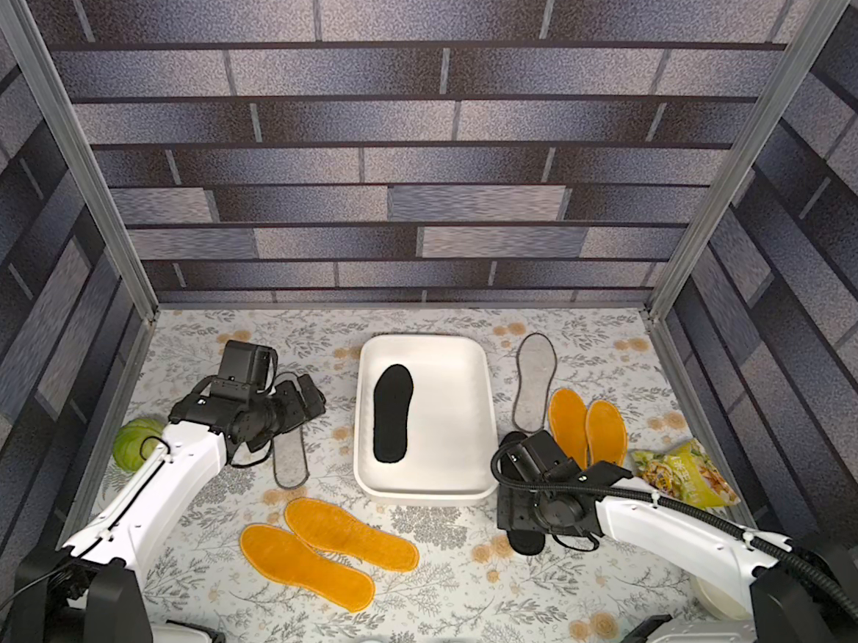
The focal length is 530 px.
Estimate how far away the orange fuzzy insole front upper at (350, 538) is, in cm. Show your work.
Edge pixels: (285, 512), (416, 563)
Real size ≈ 23.8 cm
Size in the image = √((416 - 285)² + (563 - 512)²) = 141 px
Depth = focal length · real size / size in the image = 530 · 23.8 / 141 = 89.5 cm
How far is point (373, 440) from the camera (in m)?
0.995
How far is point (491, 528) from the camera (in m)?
0.905
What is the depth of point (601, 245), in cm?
115.8
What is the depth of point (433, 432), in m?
1.011
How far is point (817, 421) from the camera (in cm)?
81.9
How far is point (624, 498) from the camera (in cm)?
59.6
